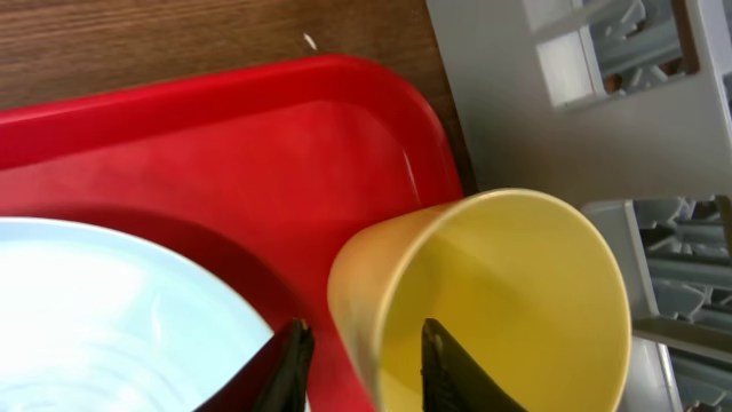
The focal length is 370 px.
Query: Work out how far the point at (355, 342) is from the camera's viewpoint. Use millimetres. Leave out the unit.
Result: 90
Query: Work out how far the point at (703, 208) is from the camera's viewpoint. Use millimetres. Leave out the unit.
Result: 215
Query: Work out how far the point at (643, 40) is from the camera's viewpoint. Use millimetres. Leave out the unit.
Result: 113
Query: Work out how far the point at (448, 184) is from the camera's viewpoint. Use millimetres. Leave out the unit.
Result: 167
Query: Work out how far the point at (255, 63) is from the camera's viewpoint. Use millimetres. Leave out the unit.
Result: 157
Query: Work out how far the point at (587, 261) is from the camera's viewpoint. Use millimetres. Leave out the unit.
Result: 106
